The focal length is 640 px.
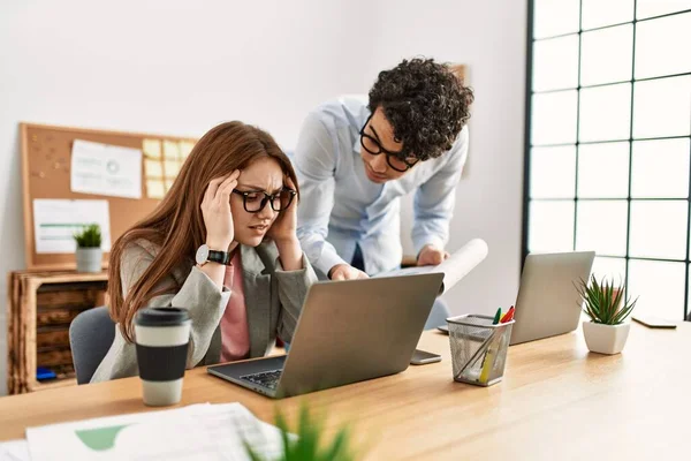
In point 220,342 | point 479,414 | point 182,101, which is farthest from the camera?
point 182,101

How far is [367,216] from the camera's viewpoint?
2.41 meters

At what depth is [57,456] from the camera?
0.77 m

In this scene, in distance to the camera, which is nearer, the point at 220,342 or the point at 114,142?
the point at 220,342

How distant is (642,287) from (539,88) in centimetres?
132

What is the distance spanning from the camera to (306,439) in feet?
1.29

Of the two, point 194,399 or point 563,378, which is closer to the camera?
point 194,399

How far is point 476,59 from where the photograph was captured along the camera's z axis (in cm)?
411

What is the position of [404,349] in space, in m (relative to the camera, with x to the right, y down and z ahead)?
(0.11, 0.22, 1.21)

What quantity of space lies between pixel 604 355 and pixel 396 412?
2.18 ft

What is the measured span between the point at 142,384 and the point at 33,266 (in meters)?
2.68

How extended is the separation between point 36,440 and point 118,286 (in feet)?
2.28

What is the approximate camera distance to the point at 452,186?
7.81 feet

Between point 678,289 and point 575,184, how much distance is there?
81cm

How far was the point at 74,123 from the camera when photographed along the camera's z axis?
11.5ft

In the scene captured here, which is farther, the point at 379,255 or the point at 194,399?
the point at 379,255

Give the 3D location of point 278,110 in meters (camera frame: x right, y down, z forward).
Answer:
(-0.45, -0.81, 4.34)

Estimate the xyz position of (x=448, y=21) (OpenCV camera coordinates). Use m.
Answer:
(0.69, -1.39, 4.29)

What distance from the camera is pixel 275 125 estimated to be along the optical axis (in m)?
4.32

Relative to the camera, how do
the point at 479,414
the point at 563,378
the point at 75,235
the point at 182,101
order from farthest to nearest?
the point at 182,101 > the point at 75,235 > the point at 563,378 > the point at 479,414

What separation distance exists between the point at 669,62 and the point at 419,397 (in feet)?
10.1

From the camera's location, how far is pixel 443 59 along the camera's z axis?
14.1 ft

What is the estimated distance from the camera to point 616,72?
3.62 meters
